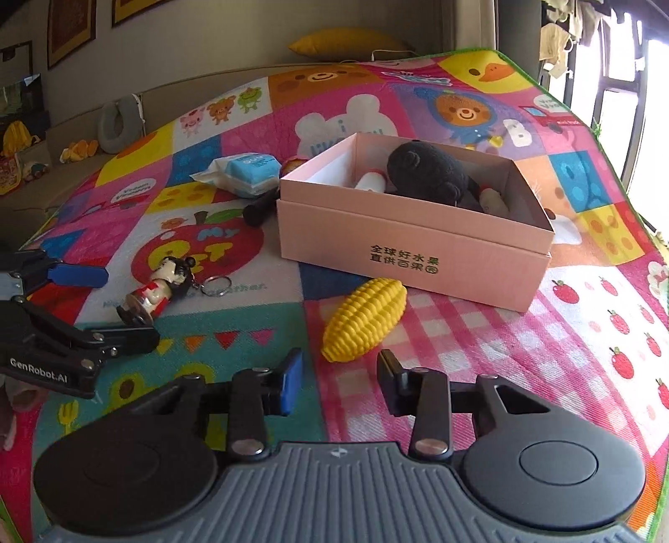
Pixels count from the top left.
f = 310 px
### Would the yellow toy corn take up more of the picture if it were relocated to the black plush toy's position?
no

### If the yellow toy corn were moved to exactly where the black plush toy is, would it look bigger in the photo?
no

